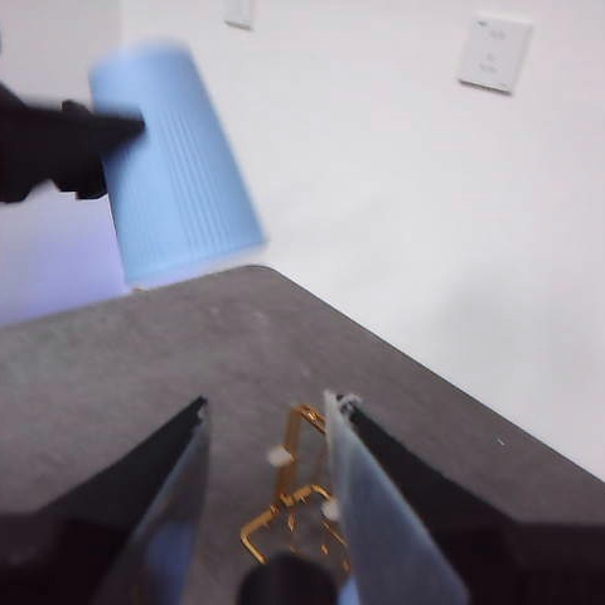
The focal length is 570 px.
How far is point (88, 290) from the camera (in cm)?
143.2
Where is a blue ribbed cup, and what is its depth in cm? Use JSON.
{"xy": [184, 214], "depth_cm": 26.0}
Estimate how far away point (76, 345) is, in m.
0.912
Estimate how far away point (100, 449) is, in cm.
73.9
